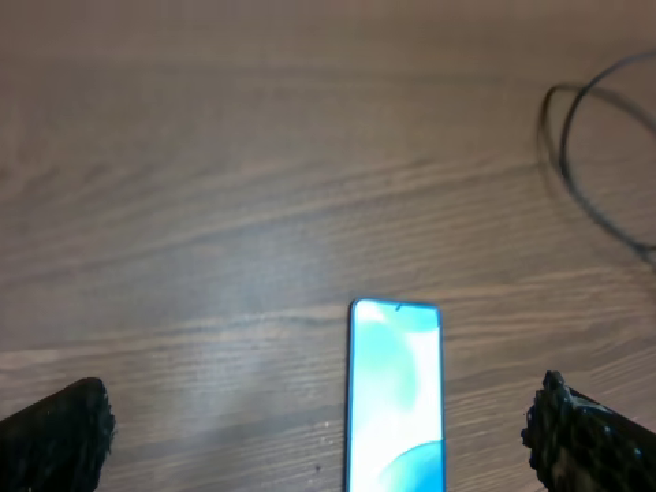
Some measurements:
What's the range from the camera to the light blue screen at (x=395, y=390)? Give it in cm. I'd estimate 32.8 centimetres.
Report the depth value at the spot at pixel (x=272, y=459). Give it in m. Close to 0.297 metres.
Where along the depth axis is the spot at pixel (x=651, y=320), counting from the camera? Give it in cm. That's 44.2 centimetres.
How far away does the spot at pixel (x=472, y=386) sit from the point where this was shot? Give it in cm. 35.9 centimetres.
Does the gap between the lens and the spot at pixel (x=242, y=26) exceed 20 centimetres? yes
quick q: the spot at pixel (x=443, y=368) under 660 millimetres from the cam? yes
